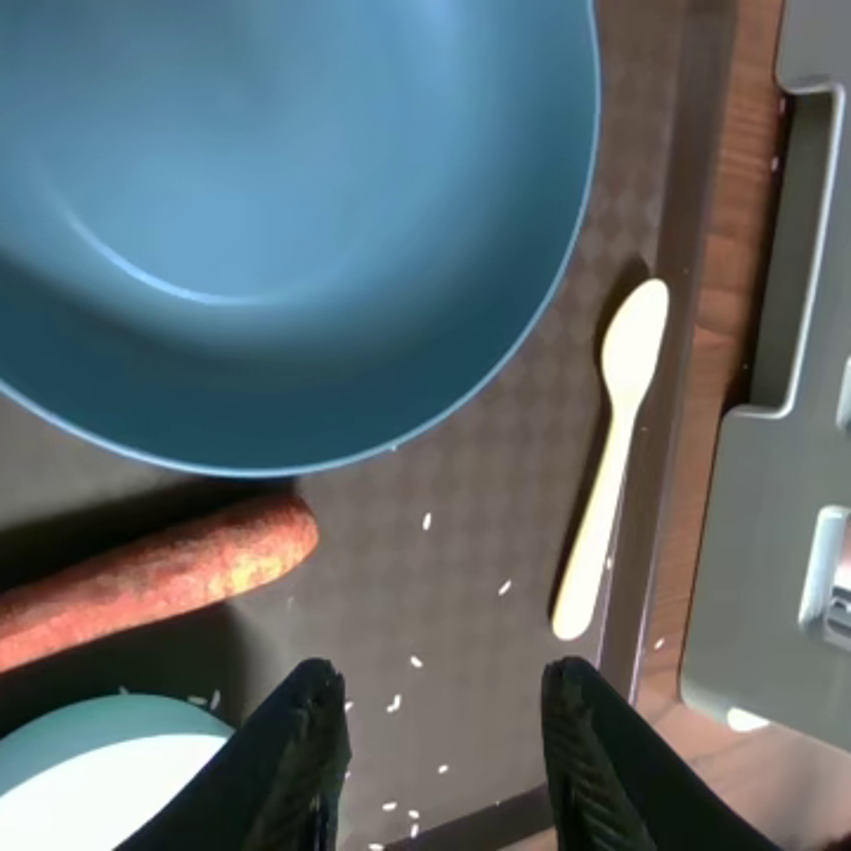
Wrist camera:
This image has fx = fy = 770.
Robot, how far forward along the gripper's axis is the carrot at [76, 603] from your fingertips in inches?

Approx. 3.7in.

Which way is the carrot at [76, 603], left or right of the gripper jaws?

Left.

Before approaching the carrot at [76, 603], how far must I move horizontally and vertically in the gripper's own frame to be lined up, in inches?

3.8in left, then 2.4in down.

